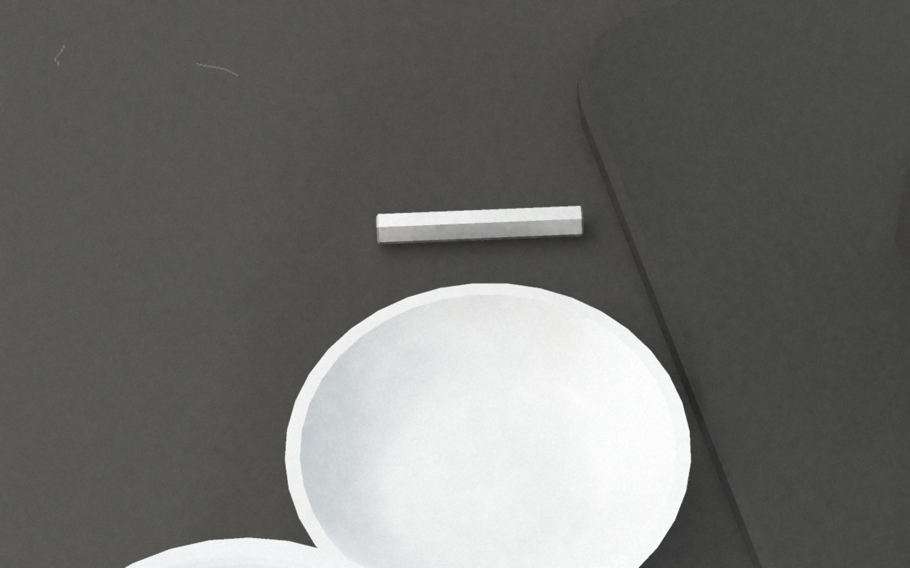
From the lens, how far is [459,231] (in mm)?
533

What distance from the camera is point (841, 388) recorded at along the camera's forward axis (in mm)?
499

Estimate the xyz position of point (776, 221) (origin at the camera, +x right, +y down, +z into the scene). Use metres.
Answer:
(0.071, -0.014, 0.526)

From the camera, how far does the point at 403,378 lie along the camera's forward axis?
1.659 feet

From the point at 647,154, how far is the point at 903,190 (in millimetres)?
61

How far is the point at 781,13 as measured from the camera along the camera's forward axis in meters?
0.564

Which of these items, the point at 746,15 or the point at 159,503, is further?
the point at 746,15

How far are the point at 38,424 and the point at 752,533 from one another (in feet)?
0.506

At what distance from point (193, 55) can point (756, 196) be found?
0.142 m

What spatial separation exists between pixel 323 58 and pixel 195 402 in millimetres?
102

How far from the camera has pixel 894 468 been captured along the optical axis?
0.487m

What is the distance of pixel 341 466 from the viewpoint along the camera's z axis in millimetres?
492

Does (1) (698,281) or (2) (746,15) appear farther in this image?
(2) (746,15)

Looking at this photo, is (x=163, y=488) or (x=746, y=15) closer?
(x=163, y=488)

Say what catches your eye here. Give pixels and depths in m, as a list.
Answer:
- bowl (488, 437): 0.501 m

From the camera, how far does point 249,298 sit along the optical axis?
20.85 inches

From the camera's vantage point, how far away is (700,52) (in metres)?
0.557

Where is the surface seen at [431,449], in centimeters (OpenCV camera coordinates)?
(-0.5, 3.5, 50.0)
